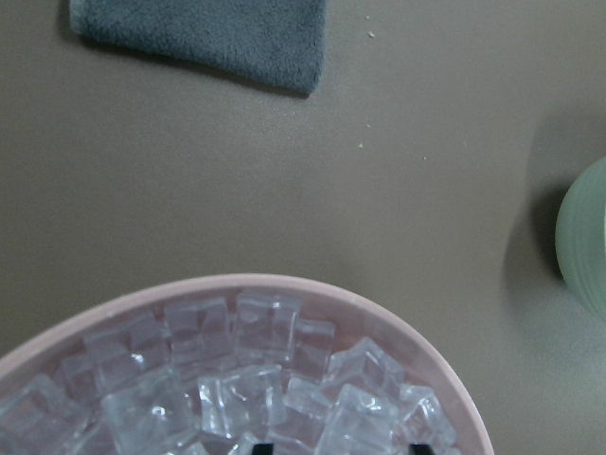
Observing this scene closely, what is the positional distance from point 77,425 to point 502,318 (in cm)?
25.8

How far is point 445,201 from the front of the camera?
28.1 cm

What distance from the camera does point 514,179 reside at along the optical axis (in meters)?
0.305

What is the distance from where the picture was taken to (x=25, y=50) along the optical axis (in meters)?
0.193

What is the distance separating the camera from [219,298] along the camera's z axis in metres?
0.158

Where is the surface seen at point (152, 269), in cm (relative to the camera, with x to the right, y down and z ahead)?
(-7.3, 2.1, 21.0)

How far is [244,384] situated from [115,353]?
4.7 cm

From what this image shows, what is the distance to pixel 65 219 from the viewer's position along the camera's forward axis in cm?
19.7

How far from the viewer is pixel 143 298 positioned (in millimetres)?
150

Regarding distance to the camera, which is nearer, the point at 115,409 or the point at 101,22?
the point at 115,409

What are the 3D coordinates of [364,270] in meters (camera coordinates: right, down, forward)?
(0.035, 0.026, 0.256)

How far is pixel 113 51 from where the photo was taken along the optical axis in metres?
0.207

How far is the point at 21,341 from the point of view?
0.615 ft

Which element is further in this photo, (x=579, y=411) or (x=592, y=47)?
(x=592, y=47)

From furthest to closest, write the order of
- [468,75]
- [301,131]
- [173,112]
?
[468,75], [301,131], [173,112]

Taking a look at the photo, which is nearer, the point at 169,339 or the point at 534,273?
the point at 169,339

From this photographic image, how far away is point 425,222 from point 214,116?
14.2cm

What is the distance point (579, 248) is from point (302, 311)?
8.01 inches

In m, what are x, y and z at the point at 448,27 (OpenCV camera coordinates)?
(0.095, -0.131, 0.288)

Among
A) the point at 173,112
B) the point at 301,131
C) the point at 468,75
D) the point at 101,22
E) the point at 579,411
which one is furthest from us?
the point at 579,411

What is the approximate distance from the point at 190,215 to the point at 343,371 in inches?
4.16

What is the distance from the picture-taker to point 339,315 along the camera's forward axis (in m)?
0.168

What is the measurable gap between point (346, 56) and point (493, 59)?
11.7 centimetres
